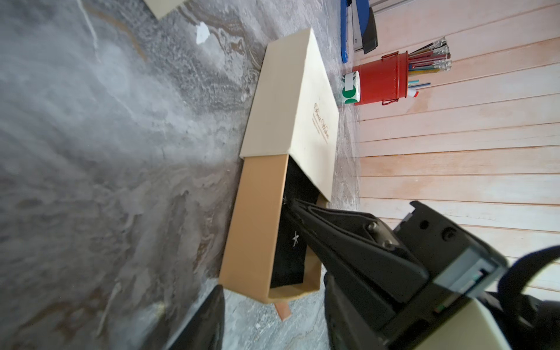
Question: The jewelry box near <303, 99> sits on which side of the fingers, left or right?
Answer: right

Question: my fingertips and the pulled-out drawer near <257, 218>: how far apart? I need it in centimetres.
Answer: about 3.3 centimetres

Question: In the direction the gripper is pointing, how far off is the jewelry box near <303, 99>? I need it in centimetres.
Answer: about 6.5 centimetres

